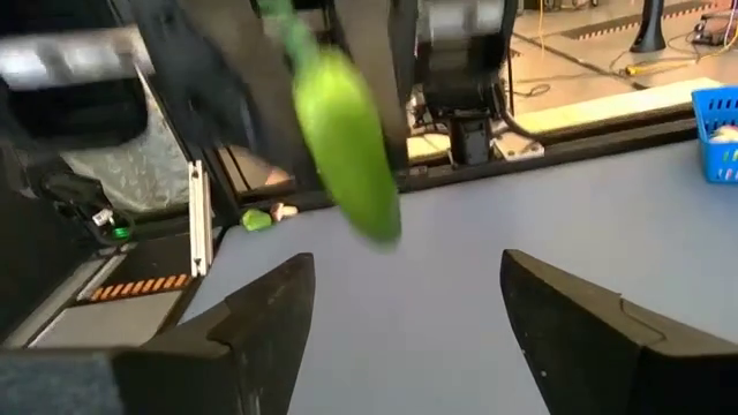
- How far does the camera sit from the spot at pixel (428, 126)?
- Around 52.3 centimeters
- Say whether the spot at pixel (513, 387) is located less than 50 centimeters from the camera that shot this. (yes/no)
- Yes
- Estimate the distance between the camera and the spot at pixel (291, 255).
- Around 45.7 centimeters
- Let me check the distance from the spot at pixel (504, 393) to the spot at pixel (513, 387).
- Around 0.8 centimeters
